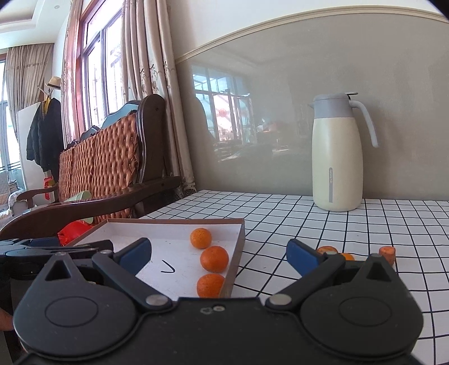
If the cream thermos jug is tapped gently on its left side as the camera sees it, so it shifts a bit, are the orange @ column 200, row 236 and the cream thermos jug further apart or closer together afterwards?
further apart
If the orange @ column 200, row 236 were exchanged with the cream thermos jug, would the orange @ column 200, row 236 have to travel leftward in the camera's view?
no
